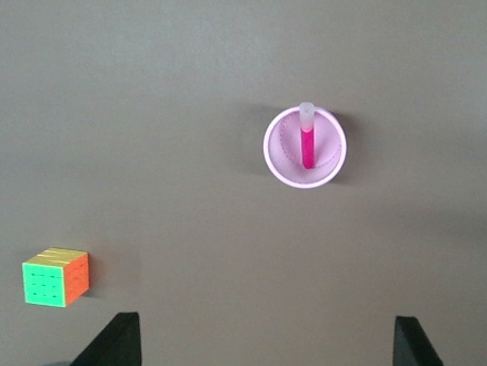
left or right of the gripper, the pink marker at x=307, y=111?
right
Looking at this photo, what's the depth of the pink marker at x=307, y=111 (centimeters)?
around 44.5 cm
